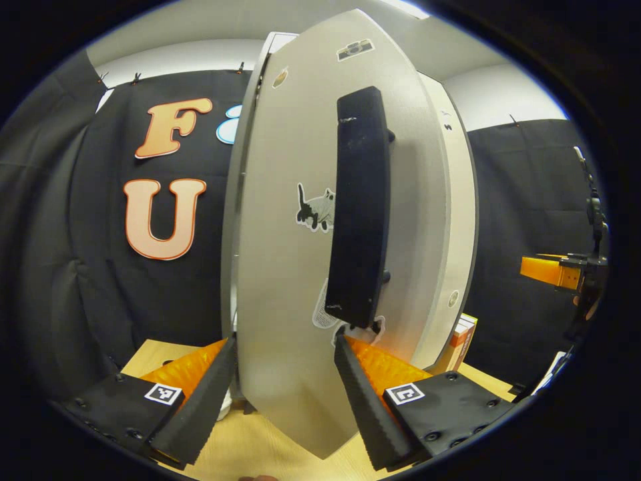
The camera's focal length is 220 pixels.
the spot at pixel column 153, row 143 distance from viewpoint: 0.494 meters
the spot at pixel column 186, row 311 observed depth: 0.593 meters
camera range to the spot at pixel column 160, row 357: 0.448 meters
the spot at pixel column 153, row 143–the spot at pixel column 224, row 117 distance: 0.282 meters
